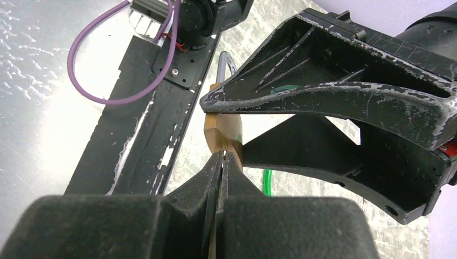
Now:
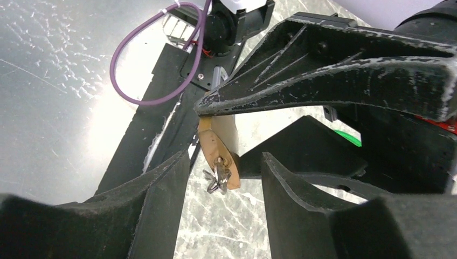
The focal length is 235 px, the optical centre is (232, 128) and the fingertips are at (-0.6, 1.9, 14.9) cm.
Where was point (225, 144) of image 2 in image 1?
[229, 140]
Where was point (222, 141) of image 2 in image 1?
[226, 137]
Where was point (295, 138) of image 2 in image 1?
[297, 131]
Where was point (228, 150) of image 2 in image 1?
[232, 145]
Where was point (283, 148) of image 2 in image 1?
[285, 140]
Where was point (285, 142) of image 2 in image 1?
[287, 134]
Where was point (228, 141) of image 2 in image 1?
[232, 138]
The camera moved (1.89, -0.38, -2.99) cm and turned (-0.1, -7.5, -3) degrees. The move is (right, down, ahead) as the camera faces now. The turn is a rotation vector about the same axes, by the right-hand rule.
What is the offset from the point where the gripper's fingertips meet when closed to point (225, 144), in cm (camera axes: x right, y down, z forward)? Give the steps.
Match in image 1: (229, 140)
Lens distortion: small
With the camera's turn undone = (229, 140) rotated by (0.1, 7.5, 3) degrees = (259, 140)
Disparity in x = 259 − 225 = 34 px
Pixels from centre = 259 − 232 = 27 px
Depth = (focal length × move right − pixels from centre × move ahead) ÷ disparity = (235 × 1.89 − 27 × (-2.99)) ÷ 34 = (444.15 − (-80.73)) ÷ 34 = 524.88 ÷ 34 = 15.4 cm
Right of the camera = (x − centre x) × depth ÷ focal length = (225 − 232) × 15.4 ÷ 235 = -0.5 cm
Down from the camera = (y − centre y) × depth ÷ focal length = (144 − 128) × 15.4 ÷ 235 = 1.0 cm
From the fingertips = (right, down, depth) − fingertips = (-0.5, 1.0, 15.4) − (-0.6, 1.9, 14.9) = (0.1, -0.9, 0.5) cm
Would closing now pinch that exact spot? maybe
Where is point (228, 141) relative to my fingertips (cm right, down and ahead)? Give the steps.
Match in image 1: (232, 138)
Lens distortion: small
With the camera's turn undone = (232, 138) rotated by (0.1, 7.5, 3) degrees = (262, 138)
Disparity in x = 262 − 228 = 34 px
Pixels from centre = 262 − 232 = 30 px
Depth = (focal length × move right − pixels from centre × move ahead) ÷ disparity = (235 × 1.89 − 30 × (-2.99)) ÷ 34 = (444.15 − (-89.7)) ÷ 34 = 533.85 ÷ 34 = 15.7 cm
Right of the camera = (x − centre x) × depth ÷ focal length = (228 − 232) × 15.7 ÷ 235 = -0.3 cm
Down from the camera = (y − centre y) × depth ÷ focal length = (141 − 128) × 15.7 ÷ 235 = 0.9 cm
From the fingertips = (right, down, depth) − fingertips = (-0.3, 0.9, 15.7) − (-0.6, 1.9, 14.9) = (0.3, -1.0, 0.8) cm
Would closing now pinch that exact spot? maybe
